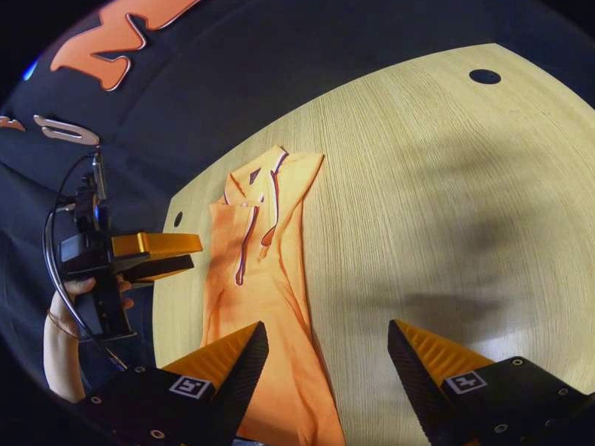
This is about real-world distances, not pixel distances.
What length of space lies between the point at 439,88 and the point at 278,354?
49.0cm

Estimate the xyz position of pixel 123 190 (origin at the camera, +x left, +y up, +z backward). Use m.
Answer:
(0.623, 0.131, -0.675)

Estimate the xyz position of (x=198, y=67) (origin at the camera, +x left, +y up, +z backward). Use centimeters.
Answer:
(19.8, 33.5, -33.4)

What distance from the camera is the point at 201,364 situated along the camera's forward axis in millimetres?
90

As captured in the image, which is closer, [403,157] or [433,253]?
[433,253]

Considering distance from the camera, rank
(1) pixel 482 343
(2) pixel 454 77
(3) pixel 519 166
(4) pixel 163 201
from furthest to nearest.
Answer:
(4) pixel 163 201 > (2) pixel 454 77 > (3) pixel 519 166 > (1) pixel 482 343

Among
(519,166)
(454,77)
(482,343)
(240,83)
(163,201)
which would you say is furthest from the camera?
(163,201)

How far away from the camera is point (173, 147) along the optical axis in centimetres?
58.0

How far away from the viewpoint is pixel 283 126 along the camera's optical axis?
0.484m

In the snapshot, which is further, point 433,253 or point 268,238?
point 268,238

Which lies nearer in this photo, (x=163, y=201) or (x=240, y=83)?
(x=240, y=83)

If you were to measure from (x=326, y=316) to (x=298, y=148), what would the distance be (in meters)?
0.318

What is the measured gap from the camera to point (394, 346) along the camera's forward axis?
117 mm

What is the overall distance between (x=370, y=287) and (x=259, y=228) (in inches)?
8.22

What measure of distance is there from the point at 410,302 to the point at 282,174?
0.974 ft

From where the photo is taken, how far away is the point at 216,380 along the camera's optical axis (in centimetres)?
7.7

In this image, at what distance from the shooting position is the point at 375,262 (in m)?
0.240

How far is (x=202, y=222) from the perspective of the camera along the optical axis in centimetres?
54.0

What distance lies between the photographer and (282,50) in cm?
32.1

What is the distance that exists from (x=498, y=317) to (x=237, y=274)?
1.159 feet

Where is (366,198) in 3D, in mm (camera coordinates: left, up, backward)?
(-83, 33, -279)

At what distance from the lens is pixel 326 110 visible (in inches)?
16.12

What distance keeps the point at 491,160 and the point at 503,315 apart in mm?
182
